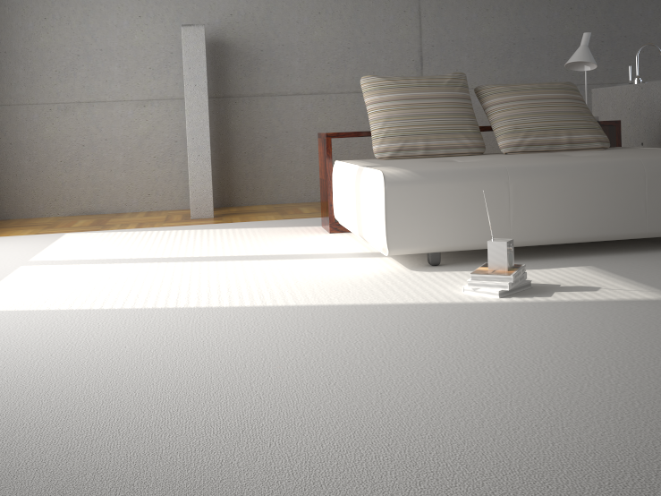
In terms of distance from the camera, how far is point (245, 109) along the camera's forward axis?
25.5 ft

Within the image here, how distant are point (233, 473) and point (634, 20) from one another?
7.88 meters

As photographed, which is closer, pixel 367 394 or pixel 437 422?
pixel 437 422

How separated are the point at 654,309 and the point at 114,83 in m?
5.85

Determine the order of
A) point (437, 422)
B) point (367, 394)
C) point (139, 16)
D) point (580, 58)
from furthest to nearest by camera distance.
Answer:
point (139, 16), point (580, 58), point (367, 394), point (437, 422)

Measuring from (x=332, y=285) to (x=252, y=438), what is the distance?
6.08ft

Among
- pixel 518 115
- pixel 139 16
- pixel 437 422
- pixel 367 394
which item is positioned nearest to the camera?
pixel 437 422

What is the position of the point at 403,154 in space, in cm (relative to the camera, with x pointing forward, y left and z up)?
(531, -50, 63)

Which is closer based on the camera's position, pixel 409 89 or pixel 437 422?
pixel 437 422

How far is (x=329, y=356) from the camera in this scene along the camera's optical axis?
2685 mm

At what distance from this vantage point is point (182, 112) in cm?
769

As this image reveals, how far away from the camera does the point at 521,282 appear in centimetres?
357

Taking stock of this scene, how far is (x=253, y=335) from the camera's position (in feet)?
9.84

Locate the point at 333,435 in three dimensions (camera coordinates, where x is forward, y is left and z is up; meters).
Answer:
(2.02, -0.01, -0.46)

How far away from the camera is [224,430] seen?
2089 millimetres

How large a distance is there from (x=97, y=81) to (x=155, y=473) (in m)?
6.33

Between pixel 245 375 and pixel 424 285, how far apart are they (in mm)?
1437

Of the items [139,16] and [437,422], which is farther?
[139,16]

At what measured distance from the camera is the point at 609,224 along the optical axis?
4.25 meters

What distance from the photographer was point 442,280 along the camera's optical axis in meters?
3.84

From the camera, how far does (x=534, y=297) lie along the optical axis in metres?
3.40

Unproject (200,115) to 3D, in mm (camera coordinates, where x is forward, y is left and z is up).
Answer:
(6797, 1128, 1144)

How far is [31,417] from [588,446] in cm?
146
